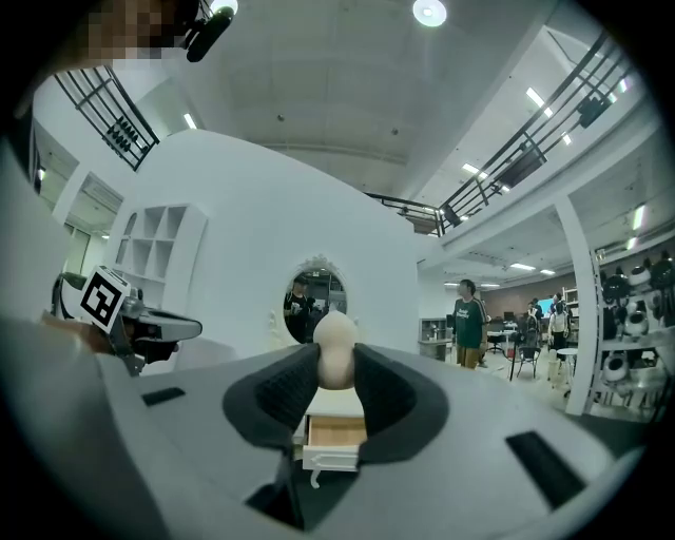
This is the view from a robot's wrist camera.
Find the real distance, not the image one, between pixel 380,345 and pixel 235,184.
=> 6.3 feet.
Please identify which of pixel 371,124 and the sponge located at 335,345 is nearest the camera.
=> The sponge located at 335,345.
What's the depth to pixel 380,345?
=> 3.6 feet.
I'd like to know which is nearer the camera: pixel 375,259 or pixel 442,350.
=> Pixel 375,259.
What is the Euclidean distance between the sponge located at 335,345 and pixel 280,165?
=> 5.8 feet.
